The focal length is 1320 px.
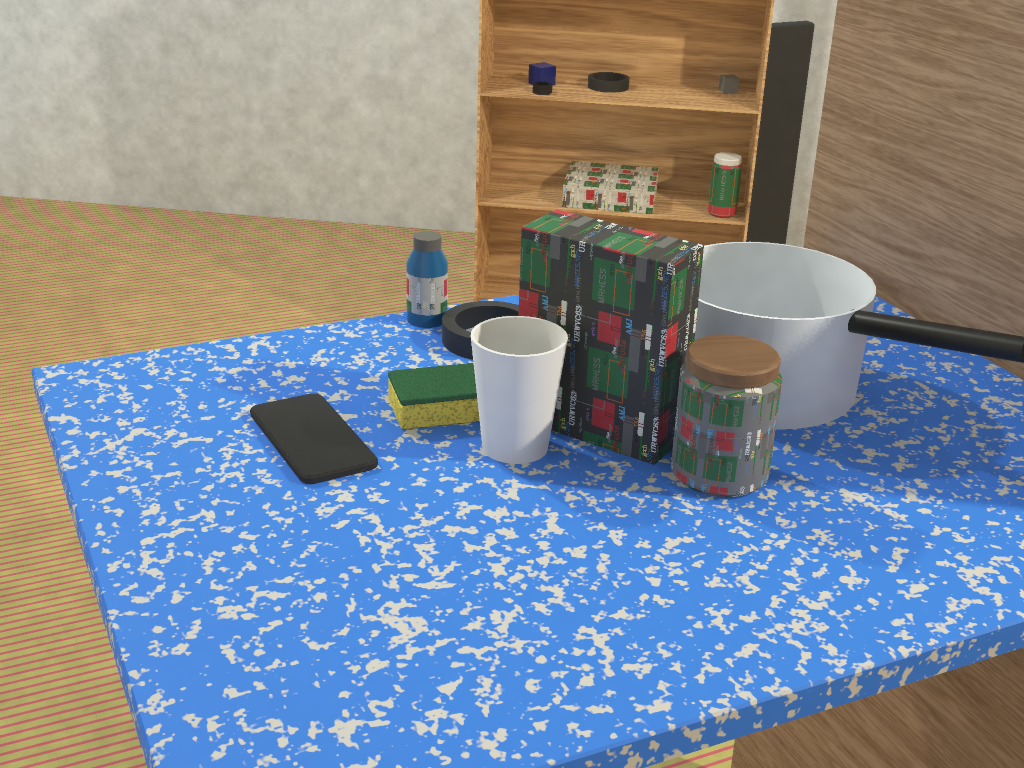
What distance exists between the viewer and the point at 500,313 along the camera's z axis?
1.435m

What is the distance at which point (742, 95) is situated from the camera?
2.959 m

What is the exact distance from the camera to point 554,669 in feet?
3.031

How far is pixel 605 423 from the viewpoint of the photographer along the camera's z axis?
119.6 cm

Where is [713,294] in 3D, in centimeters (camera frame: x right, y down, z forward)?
(21.2, -9.4, 138.7)

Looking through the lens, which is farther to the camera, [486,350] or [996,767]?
[996,767]

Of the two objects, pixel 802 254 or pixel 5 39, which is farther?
pixel 5 39

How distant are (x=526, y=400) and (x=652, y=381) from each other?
0.366 ft

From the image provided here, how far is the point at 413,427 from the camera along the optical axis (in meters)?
1.226

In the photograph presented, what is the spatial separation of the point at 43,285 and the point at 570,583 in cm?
315.6

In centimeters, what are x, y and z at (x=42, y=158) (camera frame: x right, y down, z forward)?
(-156.9, -75.4, 440.9)

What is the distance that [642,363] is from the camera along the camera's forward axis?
1149mm

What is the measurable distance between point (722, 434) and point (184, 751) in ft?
1.656

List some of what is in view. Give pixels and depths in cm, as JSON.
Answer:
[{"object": "bottle", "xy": [427, 281], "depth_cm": 140.9}, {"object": "box", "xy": [613, 325], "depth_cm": 115.1}]

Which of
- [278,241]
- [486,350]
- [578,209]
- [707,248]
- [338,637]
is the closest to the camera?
[338,637]

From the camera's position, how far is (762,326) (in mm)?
1203

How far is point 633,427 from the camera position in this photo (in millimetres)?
1180

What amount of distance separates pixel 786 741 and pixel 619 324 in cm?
101.1
